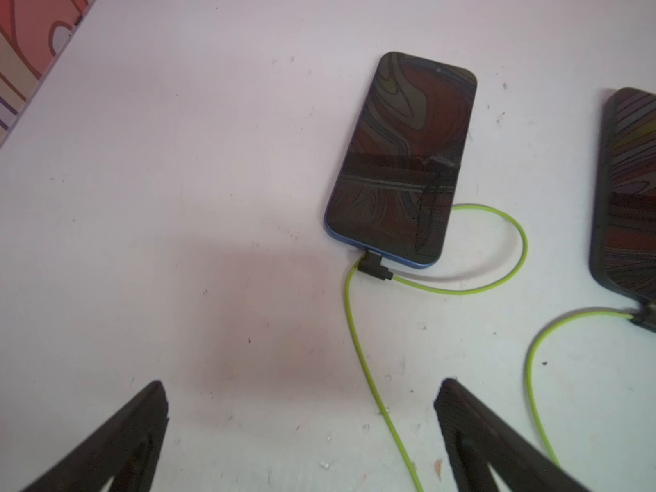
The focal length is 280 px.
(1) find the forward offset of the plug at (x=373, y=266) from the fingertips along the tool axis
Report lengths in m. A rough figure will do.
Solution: around 0.08 metres
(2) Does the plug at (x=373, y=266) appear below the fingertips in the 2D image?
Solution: nope
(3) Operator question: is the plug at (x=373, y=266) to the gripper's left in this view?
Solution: nope
